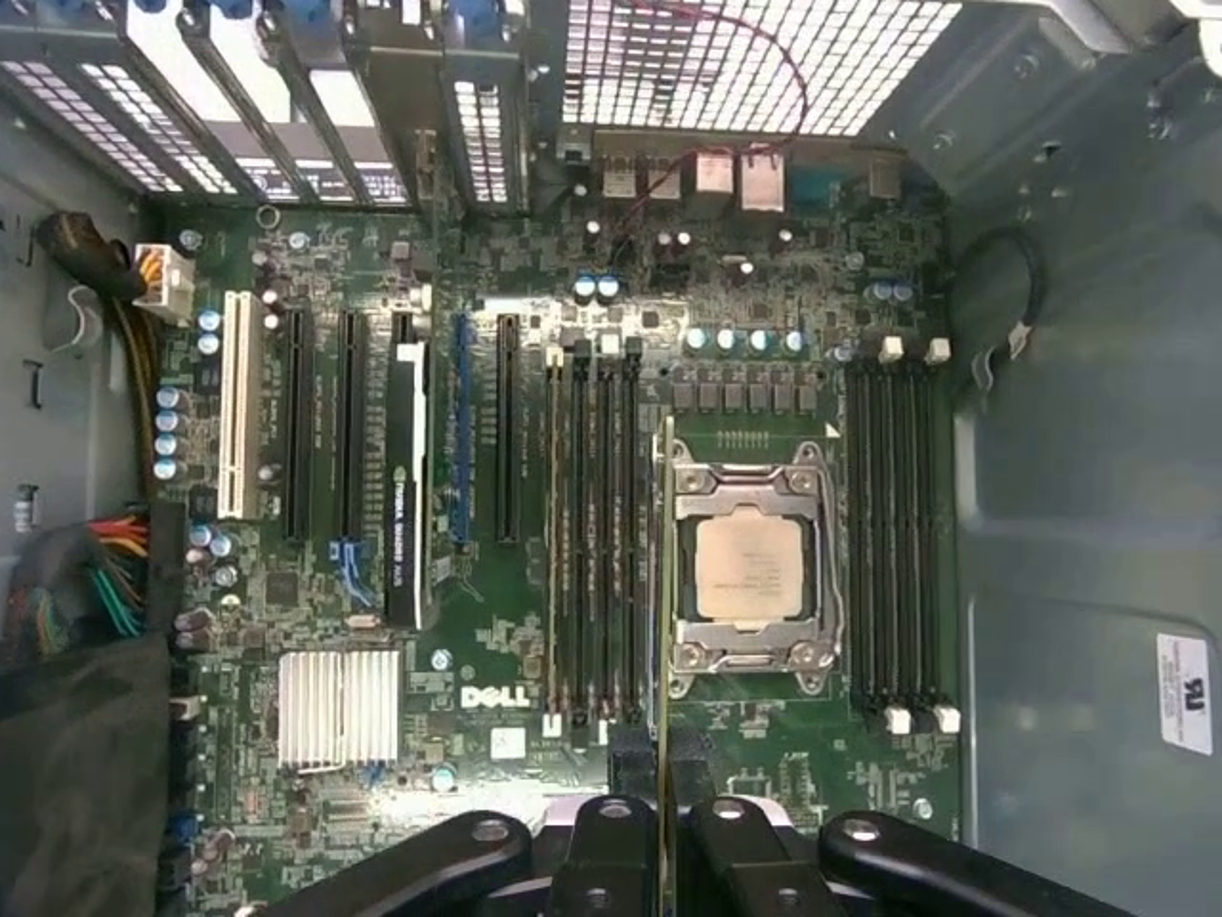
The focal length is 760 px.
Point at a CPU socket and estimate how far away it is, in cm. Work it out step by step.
Pixel: (760, 606)
Opposite edges: (755, 672), (757, 465)
Span in the image = √((757 − 755)² + (672 − 465)²) = 207 px
Actual span ≈ 8.2 cm
Distance = focal length × actual span ÷ span in the image = 760 × 8.2 ÷ 207 = 30.1 cm
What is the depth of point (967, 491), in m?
0.314
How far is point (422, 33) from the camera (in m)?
0.196
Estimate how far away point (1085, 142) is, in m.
0.229
